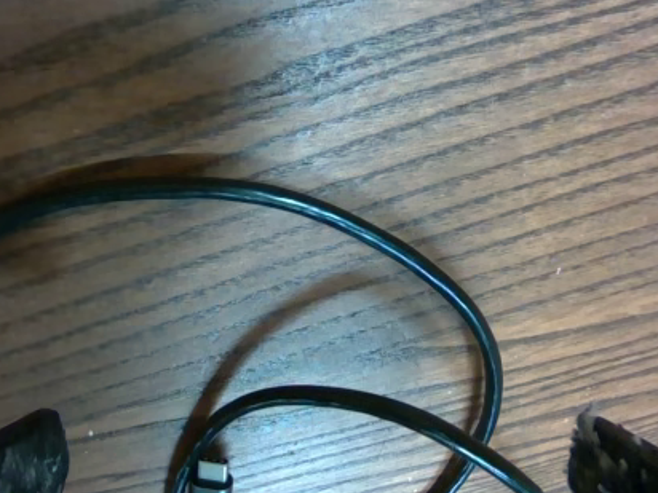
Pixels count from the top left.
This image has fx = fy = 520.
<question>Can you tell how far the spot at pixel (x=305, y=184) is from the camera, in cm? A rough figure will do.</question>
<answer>13 cm, roughly.</answer>
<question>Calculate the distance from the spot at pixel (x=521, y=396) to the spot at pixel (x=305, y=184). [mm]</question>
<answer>~99 mm</answer>
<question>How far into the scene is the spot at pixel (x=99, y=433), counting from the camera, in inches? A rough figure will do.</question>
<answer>It's roughly 5 in from the lens.</answer>
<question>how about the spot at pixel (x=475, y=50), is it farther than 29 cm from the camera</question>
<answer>no</answer>
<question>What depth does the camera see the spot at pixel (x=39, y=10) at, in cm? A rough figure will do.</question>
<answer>10 cm, roughly.</answer>
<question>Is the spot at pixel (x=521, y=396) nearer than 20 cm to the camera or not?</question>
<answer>yes</answer>
